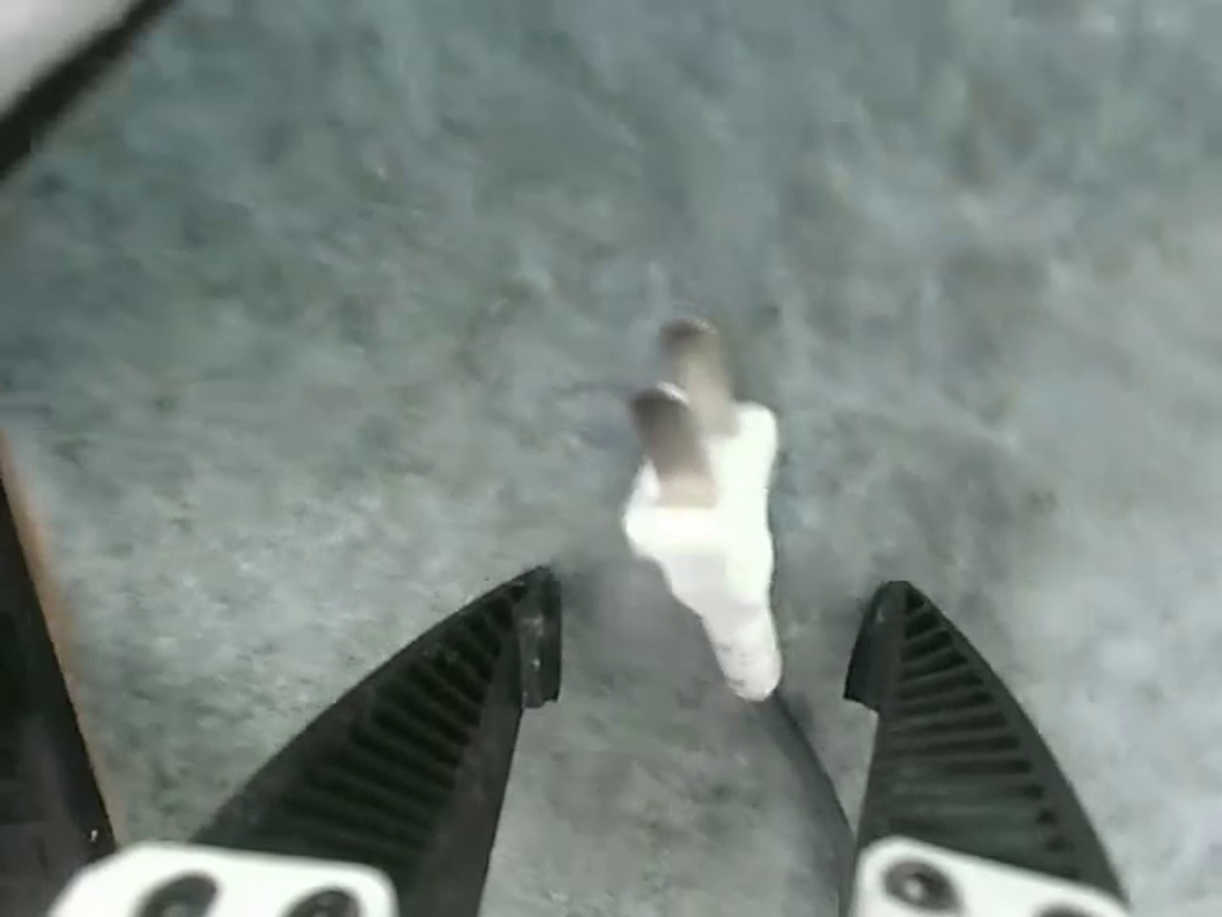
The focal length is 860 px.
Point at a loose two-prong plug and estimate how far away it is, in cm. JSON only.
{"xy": [701, 509], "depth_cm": 10.1}
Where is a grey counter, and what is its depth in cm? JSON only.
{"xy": [289, 289], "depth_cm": 10.2}
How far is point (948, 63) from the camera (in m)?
0.094
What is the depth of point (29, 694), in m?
0.125
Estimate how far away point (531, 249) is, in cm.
10.1
